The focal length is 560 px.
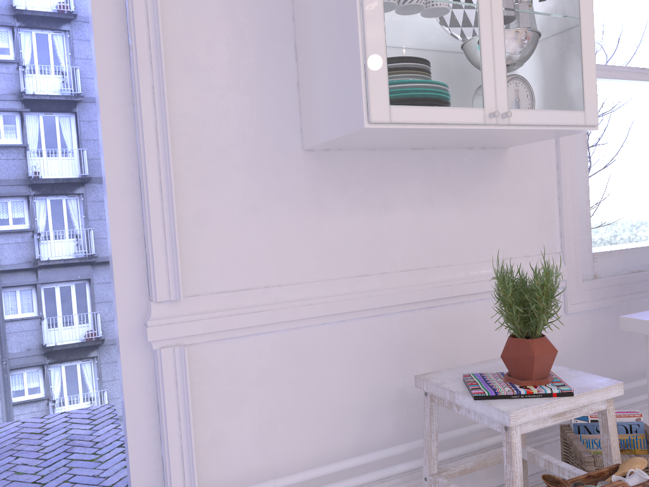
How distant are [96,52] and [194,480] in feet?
3.92

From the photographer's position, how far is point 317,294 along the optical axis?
1740mm

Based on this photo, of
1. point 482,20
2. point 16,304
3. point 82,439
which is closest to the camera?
point 482,20

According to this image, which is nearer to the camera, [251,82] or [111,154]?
[111,154]

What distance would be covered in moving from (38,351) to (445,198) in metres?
3.76

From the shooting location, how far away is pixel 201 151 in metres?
1.59

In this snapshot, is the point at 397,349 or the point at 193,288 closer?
the point at 193,288

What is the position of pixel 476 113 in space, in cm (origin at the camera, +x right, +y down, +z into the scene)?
(41, -35, 151)

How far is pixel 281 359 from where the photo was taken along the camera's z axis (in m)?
1.70

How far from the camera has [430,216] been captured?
1.93 meters

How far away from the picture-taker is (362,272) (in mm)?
1817

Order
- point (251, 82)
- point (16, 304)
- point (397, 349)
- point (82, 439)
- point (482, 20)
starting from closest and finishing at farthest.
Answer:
1. point (482, 20)
2. point (251, 82)
3. point (397, 349)
4. point (82, 439)
5. point (16, 304)

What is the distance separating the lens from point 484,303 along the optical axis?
203 centimetres

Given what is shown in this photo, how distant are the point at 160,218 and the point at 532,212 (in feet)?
4.51

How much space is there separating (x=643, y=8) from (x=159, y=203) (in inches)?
95.2

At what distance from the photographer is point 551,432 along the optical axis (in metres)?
2.17

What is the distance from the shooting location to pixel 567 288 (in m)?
2.18

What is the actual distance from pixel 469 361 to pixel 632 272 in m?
0.96

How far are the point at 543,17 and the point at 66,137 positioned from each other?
3932 millimetres

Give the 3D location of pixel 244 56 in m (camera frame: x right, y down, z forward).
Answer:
(-0.23, -0.55, 1.64)

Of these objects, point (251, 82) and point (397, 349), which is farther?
point (397, 349)

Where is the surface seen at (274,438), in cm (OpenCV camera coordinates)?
(-15, 59, 170)

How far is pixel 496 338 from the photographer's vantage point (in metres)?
2.06
